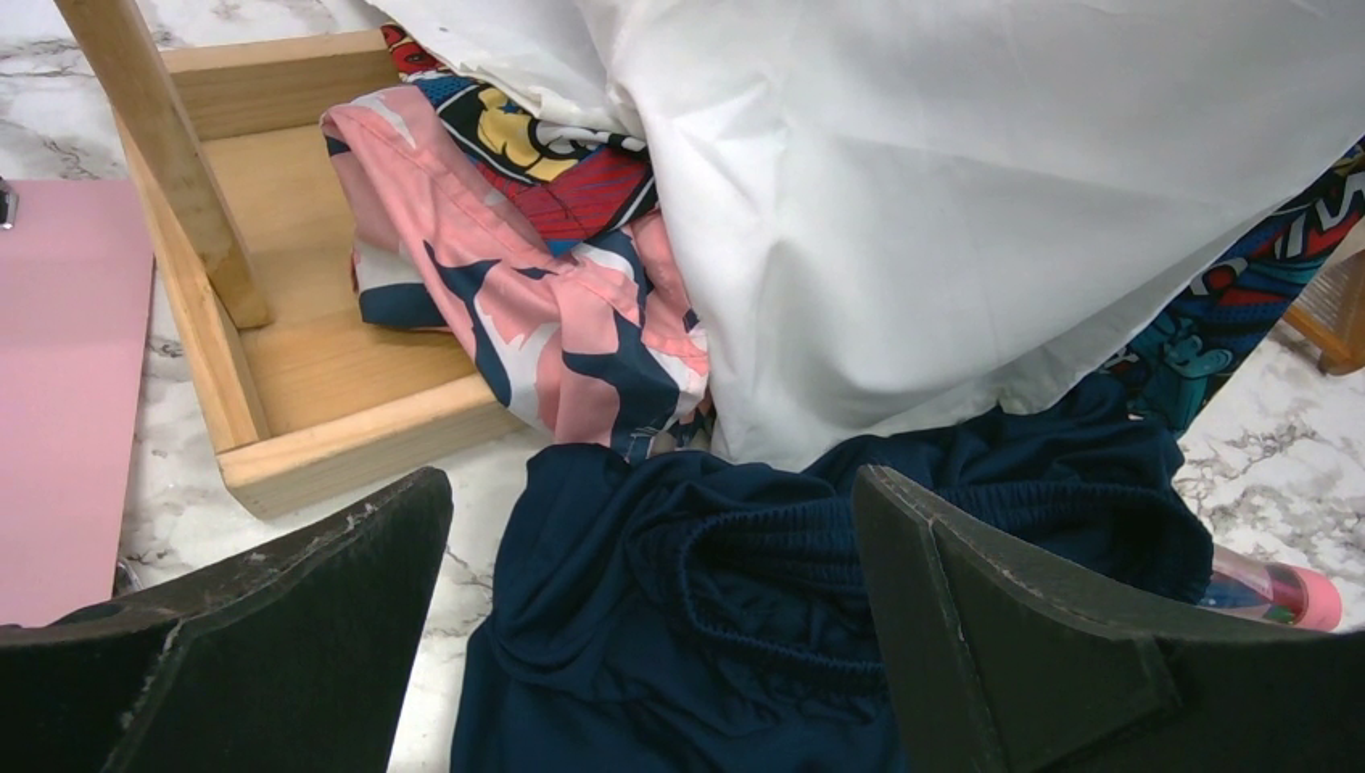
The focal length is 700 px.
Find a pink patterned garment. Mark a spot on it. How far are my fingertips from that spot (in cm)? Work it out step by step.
Where the fingertips would meet: pixel (655, 483), depth: about 14.9 cm
Pink patterned garment: pixel (575, 329), depth: about 30.1 cm
Ahead = object depth - fingertip depth = 30.1 - 14.9 = 15.2 cm
Right of the fingertips: about -4.2 cm
Down from the fingertips: about -4.7 cm
Total distance = sqrt(ahead^2 + right^2 + down^2) = sqrt(15.2^2 + (-4.2)^2 + (-4.7)^2) = 16.5 cm
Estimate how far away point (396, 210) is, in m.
0.300
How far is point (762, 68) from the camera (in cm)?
30.7
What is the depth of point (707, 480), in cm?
33.2
